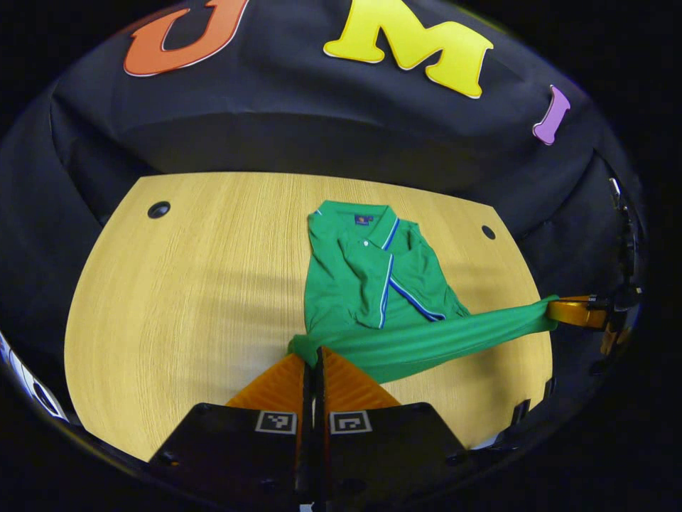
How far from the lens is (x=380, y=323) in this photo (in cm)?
30.7

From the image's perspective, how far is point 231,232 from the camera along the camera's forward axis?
1.182 ft

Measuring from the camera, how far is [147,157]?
1.121 feet

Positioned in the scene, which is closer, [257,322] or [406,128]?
[257,322]

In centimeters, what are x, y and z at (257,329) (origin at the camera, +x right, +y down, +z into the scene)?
(-11.3, 11.5, 28.1)

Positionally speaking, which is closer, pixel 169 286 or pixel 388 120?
pixel 169 286

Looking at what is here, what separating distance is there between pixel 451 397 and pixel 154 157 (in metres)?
0.817

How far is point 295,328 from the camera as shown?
0.294 meters

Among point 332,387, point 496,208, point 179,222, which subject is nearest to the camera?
point 332,387

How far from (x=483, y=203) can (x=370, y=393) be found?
0.759m

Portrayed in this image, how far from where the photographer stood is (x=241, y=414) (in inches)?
2.39

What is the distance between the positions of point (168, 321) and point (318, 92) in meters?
0.504

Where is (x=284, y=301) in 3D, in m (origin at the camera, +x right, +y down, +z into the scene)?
(-0.081, 0.075, 0.313)

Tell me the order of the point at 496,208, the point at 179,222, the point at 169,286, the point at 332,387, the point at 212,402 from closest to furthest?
the point at 332,387, the point at 212,402, the point at 169,286, the point at 179,222, the point at 496,208

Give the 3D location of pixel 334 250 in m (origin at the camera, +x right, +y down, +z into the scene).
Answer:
(-0.011, -0.010, 0.368)

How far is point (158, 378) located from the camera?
19.4 centimetres

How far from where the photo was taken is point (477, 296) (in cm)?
39.8

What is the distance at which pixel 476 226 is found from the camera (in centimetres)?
53.6

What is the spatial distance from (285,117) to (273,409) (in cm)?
47.1

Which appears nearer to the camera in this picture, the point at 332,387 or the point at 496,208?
the point at 332,387

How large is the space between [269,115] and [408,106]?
267mm

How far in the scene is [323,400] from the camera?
8.6 cm

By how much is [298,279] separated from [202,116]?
1.331 ft
